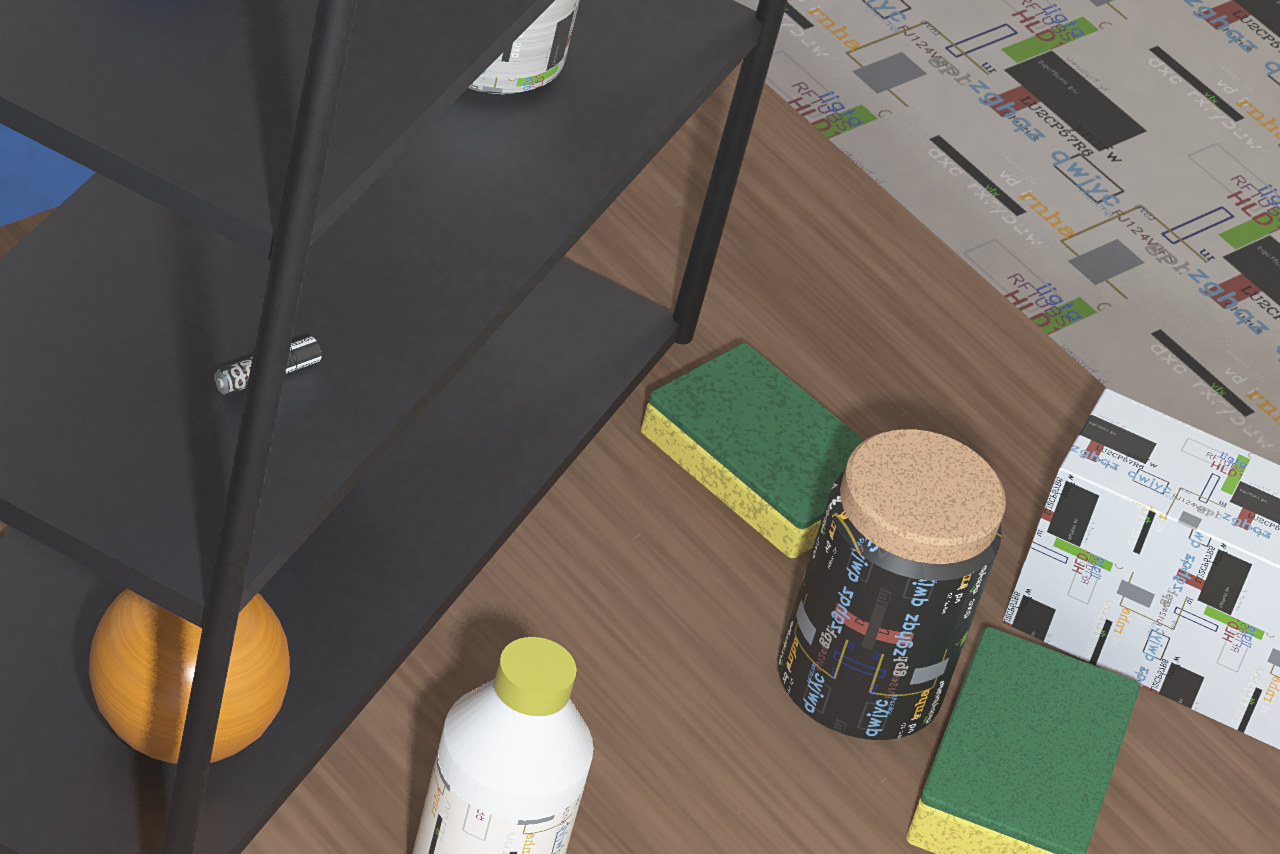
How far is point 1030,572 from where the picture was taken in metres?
1.880

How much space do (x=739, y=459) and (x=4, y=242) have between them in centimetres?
35.8

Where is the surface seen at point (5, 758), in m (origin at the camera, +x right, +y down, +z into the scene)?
(-0.258, 0.135, 1.715)

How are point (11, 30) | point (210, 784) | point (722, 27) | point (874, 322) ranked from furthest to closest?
1. point (874, 322)
2. point (722, 27)
3. point (210, 784)
4. point (11, 30)

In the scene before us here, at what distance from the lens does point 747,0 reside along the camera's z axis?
3588 millimetres

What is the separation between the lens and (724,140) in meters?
1.919

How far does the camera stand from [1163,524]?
1.833m

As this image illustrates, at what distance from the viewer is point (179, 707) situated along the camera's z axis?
5.522 feet

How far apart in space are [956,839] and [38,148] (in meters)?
1.457

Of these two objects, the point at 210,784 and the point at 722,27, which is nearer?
the point at 210,784

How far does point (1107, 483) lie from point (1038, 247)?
160.0 centimetres

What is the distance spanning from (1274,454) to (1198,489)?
4.824 ft

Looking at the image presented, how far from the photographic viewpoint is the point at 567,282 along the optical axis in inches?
78.69

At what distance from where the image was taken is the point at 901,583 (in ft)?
5.783

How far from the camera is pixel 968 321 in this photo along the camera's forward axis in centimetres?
205.4

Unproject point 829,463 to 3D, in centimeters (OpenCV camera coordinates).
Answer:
(8.6, 1.7, 192.2)

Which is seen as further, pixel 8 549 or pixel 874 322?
pixel 874 322

